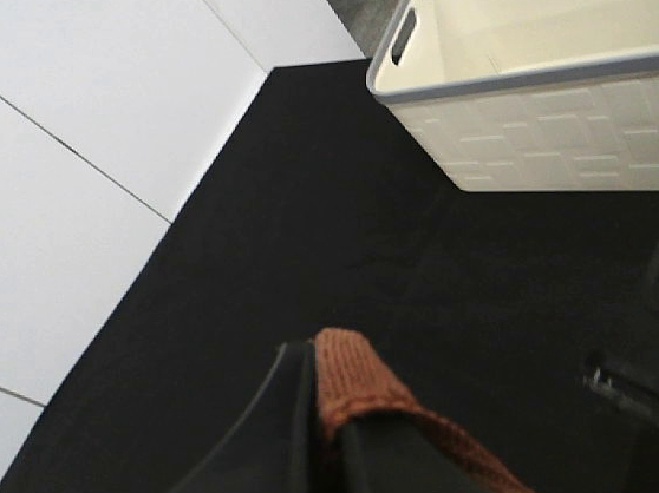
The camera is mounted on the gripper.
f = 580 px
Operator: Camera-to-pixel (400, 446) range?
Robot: 8.0 cm
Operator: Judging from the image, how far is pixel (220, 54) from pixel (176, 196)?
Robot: 31.6 cm
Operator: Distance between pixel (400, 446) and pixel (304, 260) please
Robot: 73.5 cm
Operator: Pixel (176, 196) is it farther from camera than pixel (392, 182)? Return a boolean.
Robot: true
